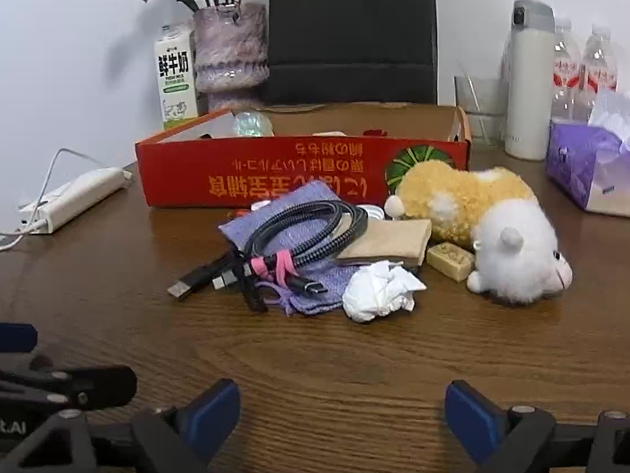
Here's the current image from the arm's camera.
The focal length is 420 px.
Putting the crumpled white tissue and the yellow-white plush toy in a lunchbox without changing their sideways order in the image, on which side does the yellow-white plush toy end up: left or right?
right
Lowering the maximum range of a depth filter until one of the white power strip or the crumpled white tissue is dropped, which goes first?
the white power strip
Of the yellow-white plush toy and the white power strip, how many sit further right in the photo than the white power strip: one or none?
one
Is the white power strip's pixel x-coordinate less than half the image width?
yes
